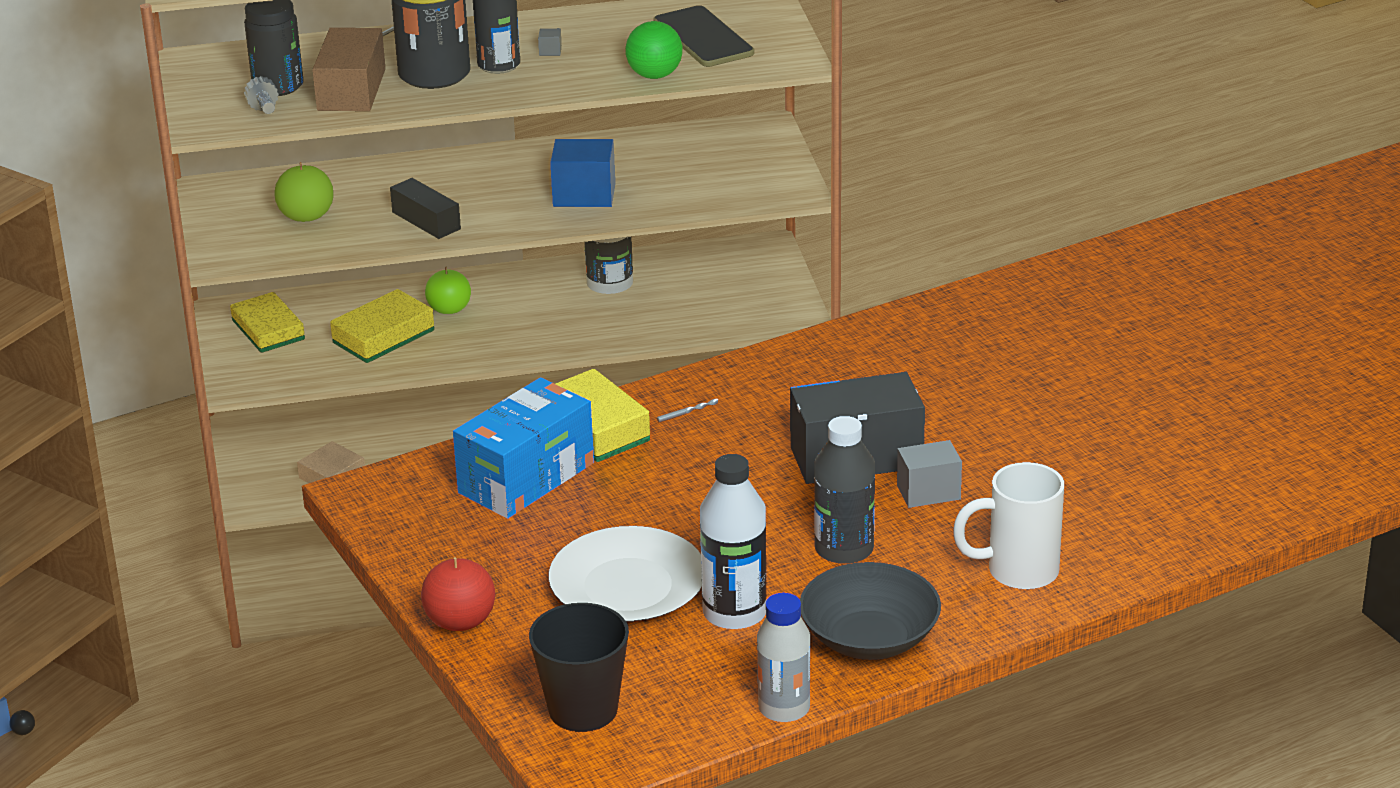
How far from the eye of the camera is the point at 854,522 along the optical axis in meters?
2.635

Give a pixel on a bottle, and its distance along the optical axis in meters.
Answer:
(783, 660), 2.433 meters

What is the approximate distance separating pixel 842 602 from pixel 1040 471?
22.1 cm

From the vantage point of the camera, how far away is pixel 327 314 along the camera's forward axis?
12.184 feet

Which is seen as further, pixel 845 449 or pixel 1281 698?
pixel 1281 698

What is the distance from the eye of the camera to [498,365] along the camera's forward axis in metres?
3.601

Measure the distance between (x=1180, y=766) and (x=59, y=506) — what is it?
1.409 metres

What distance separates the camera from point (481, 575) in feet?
8.421

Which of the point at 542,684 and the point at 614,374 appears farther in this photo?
the point at 614,374

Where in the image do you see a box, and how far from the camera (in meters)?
[523, 447], 2.711 meters

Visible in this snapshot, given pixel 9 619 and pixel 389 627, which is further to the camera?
pixel 389 627

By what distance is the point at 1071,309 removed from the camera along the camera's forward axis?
3.028 metres

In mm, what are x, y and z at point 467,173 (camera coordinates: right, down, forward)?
(-298, -282, 3645)

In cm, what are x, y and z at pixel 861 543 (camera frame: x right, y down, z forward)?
(15.1, 13.9, 265.3)

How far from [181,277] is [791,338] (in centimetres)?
84.4

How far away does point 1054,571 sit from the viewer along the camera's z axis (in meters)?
2.626

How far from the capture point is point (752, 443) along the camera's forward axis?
2830 millimetres

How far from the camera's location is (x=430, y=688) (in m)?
3.656

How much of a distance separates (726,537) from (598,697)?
0.193 meters
